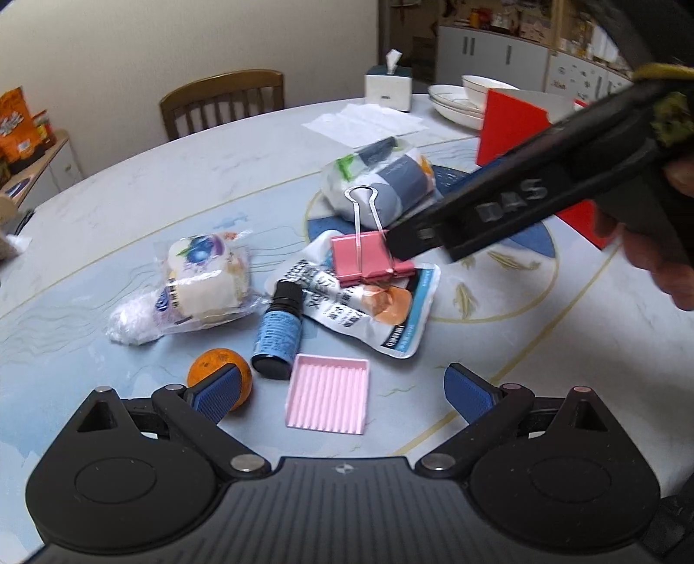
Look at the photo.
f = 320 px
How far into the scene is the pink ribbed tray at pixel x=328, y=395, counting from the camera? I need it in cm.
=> approximately 17.2 cm
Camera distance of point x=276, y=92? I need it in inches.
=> approximately 38.3 in
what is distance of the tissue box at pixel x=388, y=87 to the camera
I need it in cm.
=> approximately 51.0 cm
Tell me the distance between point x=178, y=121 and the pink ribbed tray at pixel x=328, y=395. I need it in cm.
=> approximately 116.8 cm
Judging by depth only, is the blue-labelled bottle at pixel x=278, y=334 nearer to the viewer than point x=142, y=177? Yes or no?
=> yes
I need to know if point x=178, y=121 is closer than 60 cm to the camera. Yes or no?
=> no
